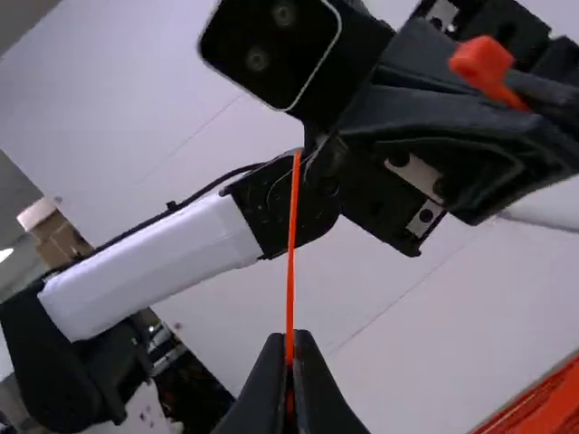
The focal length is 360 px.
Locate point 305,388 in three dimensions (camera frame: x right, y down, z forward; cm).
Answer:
(0.3, 3.0, 6.4)

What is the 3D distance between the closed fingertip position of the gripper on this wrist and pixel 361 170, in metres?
0.077

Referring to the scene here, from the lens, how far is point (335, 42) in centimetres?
13.4

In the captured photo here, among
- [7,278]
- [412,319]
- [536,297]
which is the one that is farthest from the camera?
[7,278]

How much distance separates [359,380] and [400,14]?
2.347 feet

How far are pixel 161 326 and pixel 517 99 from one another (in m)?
2.092

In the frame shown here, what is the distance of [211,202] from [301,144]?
1.945 feet

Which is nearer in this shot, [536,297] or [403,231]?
[403,231]

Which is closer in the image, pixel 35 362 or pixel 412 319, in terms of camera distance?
pixel 35 362

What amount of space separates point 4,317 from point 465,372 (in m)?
0.588

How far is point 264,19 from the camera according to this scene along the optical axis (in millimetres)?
122

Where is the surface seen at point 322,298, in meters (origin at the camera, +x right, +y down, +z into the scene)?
(0.076, 0.185, 0.848)

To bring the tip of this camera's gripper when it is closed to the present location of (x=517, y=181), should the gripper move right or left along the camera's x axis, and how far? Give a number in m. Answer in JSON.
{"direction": "right", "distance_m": 0.055}

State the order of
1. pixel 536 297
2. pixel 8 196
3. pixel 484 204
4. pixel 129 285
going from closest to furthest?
1. pixel 484 204
2. pixel 129 285
3. pixel 536 297
4. pixel 8 196

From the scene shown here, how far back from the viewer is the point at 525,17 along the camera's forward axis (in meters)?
0.129

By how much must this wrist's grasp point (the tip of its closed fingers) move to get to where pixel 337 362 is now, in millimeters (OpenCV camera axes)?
(108, 289, 719)

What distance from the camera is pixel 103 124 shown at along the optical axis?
0.769 metres

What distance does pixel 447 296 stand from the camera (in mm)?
738

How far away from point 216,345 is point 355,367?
333 mm

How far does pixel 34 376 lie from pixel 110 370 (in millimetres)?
53

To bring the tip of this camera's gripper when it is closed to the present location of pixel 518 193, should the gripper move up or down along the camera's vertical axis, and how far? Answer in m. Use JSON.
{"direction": "up", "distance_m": 0.042}

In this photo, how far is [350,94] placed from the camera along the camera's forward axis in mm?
149

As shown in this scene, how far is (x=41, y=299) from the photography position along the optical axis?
0.268 m

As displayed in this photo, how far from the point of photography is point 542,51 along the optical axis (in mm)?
131

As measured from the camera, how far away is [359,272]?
2.768 ft

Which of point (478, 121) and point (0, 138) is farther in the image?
point (0, 138)

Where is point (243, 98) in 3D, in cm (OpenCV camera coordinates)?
(-10.3, -27.2, 78.1)
